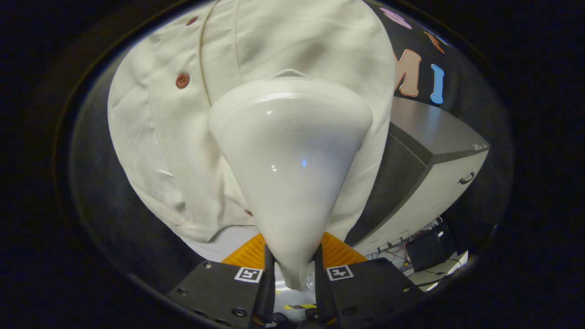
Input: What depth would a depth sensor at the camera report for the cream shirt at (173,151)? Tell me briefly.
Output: About 10.6 cm.
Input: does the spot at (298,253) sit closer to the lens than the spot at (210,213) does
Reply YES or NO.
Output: YES.
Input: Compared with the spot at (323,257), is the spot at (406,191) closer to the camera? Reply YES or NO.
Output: NO.
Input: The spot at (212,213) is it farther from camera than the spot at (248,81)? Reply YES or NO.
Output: YES.
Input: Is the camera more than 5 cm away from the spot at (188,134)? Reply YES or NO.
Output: YES.
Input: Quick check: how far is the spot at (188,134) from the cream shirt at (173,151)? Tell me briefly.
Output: About 3.0 cm, straight-line.
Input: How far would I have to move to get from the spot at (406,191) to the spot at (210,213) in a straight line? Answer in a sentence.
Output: The distance is about 23.4 cm.
